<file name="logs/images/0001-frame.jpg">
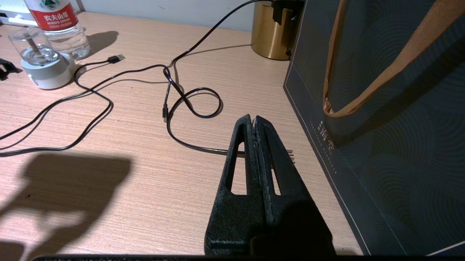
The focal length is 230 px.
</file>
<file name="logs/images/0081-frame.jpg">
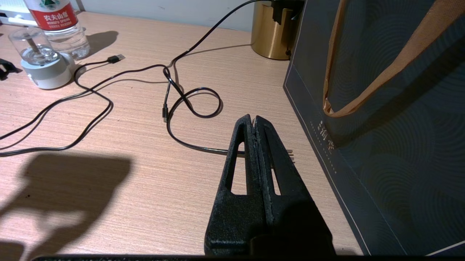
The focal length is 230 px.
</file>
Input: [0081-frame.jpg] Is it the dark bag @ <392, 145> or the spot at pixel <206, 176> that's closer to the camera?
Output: The dark bag @ <392, 145>
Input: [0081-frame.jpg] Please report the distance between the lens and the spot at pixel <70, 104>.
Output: 399 millimeters
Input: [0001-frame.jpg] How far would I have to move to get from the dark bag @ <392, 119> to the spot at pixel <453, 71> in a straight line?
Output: 63 millimeters
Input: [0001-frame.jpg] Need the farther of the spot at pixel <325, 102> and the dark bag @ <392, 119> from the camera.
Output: The spot at pixel <325, 102>
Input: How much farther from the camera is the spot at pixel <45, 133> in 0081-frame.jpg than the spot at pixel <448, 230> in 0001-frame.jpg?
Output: 183 millimeters
